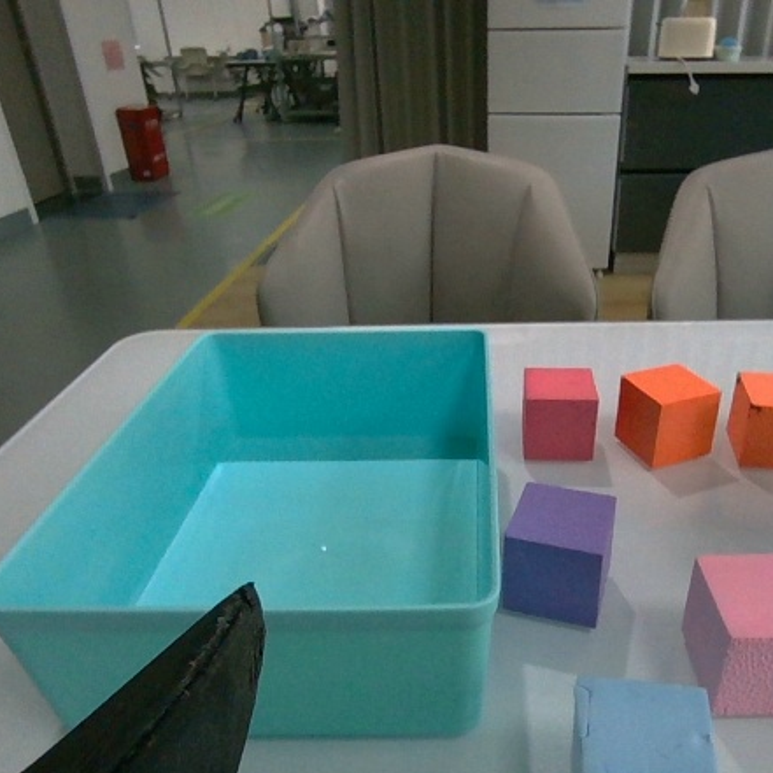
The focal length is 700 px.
Q1. Which vertical edge of the picture, left or right, is furthest from the blue block near <644, 754>?
A1. left

Q2. If the image centre were the origin and the x-axis pointed right, would the pink block near <756, 609>'s x value be positive or negative?
A2. positive

Q3. For a person standing where the camera is and facing the same way, which hand, right or left, is nearer to the pink block near <756, 609>?
A3. right

